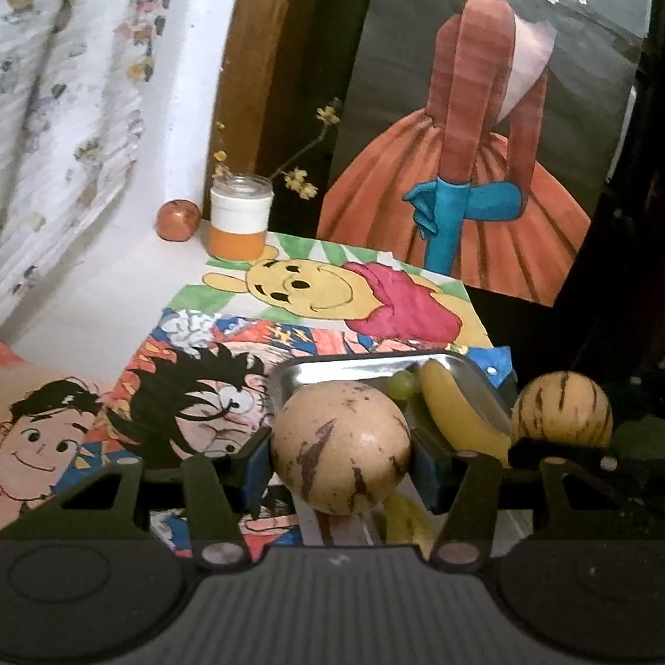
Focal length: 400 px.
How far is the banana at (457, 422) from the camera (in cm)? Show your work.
Actual size ~ 3.2 cm
Opposite edges: (443, 436), (473, 408)
Apparent size = sqrt((473 - 443)**2 + (436 - 408)**2) = 41 px
Depth = focal length * actual size / apparent size = 400 * 3.2 / 41 = 31.2 cm
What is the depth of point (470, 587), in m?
0.051
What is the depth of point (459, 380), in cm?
38.1
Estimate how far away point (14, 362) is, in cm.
26.9
